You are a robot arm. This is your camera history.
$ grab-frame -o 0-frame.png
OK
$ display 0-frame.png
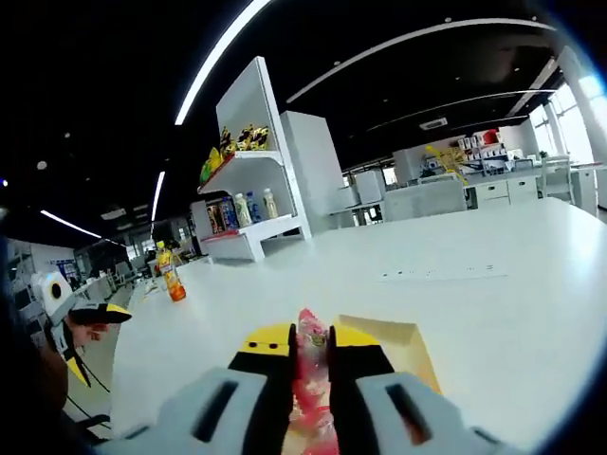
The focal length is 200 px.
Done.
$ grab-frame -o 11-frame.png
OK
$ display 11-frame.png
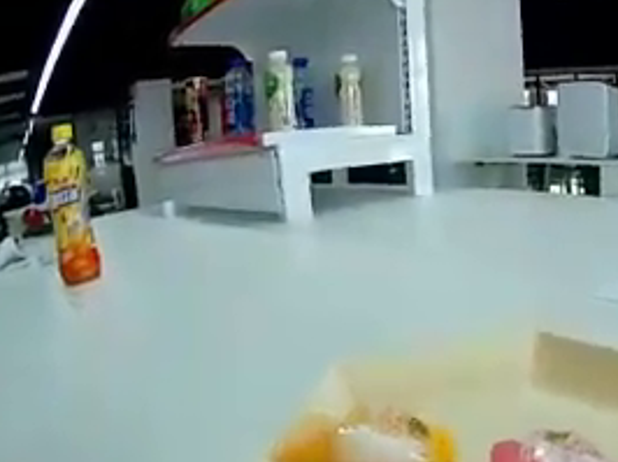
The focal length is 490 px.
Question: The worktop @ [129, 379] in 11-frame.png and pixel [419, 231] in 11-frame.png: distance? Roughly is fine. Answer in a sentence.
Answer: The Euclidean distance from the worktop @ [129, 379] in 11-frame.png to pixel [419, 231] in 11-frame.png measures 20 inches.

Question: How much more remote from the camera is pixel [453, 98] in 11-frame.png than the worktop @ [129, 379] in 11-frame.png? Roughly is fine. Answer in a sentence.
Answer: How much farther pixel [453, 98] in 11-frame.png is than the worktop @ [129, 379] in 11-frame.png from the camera: 96 inches.

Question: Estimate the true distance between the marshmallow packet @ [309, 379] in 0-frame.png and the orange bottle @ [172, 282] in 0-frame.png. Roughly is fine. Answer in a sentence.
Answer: The distance separating the marshmallow packet @ [309, 379] in 0-frame.png and the orange bottle @ [172, 282] in 0-frame.png is roughly 27 inches.

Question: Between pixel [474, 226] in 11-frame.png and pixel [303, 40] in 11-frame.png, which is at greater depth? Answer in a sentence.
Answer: Ranking pixel [474, 226] in 11-frame.png and pixel [303, 40] in 11-frame.png by depth, the farther comes out as pixel [303, 40] in 11-frame.png.

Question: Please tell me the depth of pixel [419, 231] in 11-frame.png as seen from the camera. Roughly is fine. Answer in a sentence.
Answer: From the lens, pixel [419, 231] in 11-frame.png is about 28 inches away.

